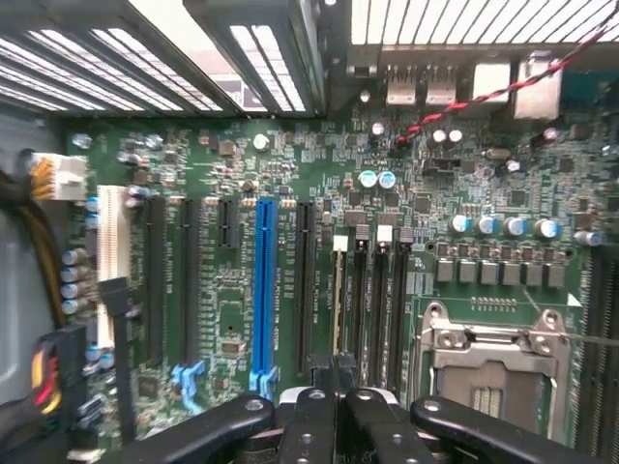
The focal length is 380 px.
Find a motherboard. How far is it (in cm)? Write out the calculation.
Pixel: (278, 246)
Endpoints: (97, 268), (589, 276)
Apparent size = √((589 - 97)² + (276 - 268)²) = 492 px
Actual size ≈ 24.8 cm
Depth = focal length × actual size / apparent size = 380 × 24.8 / 492 = 19.2 cm
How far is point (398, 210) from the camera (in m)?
0.193
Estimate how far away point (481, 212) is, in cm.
18.9
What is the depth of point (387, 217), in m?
0.189
